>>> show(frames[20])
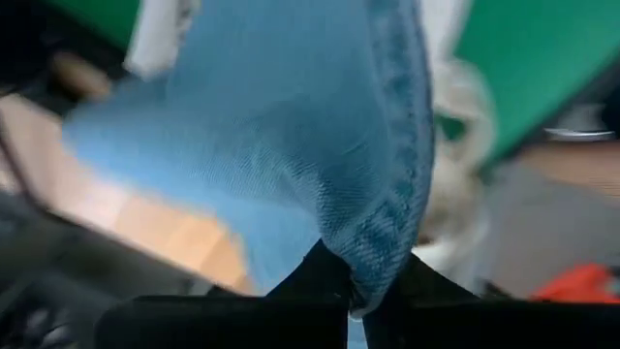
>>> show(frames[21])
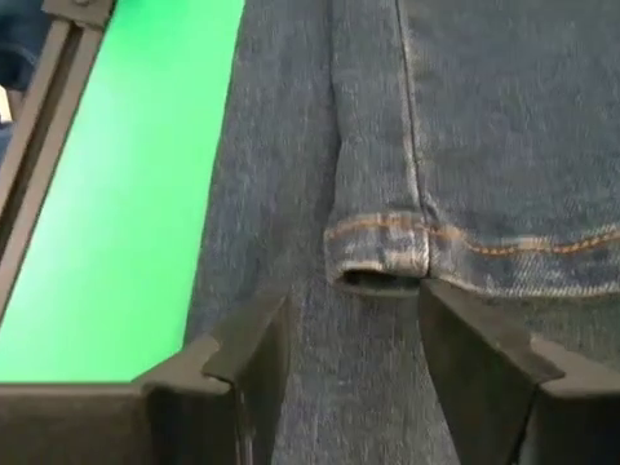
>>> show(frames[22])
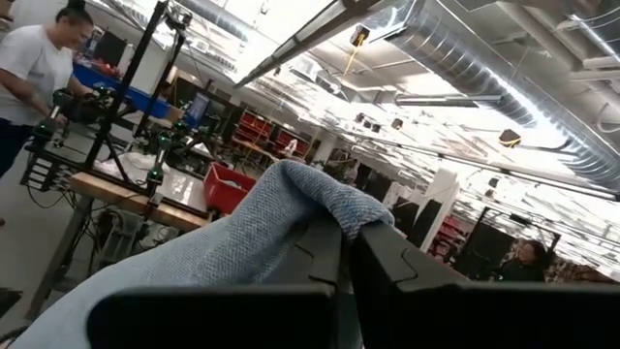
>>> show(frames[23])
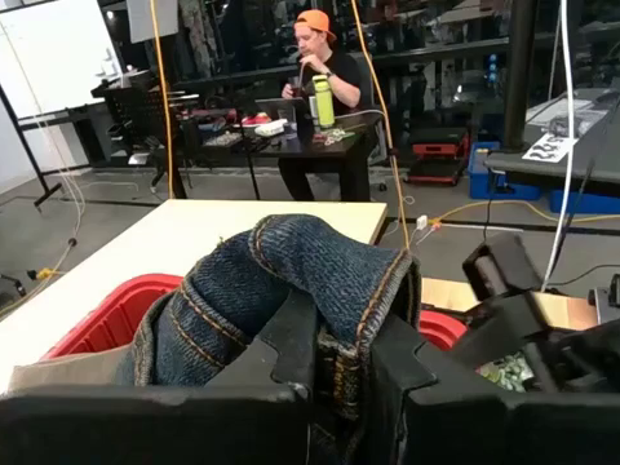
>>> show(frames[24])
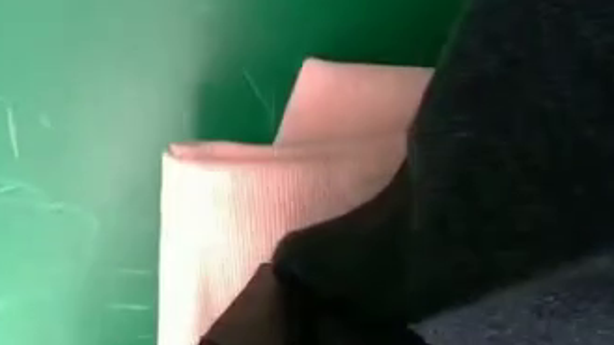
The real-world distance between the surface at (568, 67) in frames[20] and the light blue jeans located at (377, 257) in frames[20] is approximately 0.267 meters.
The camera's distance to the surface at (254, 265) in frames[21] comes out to 0.137 meters.
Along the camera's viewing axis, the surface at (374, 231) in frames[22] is 0.083 meters out.
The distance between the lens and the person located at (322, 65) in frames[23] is 2.095 meters.
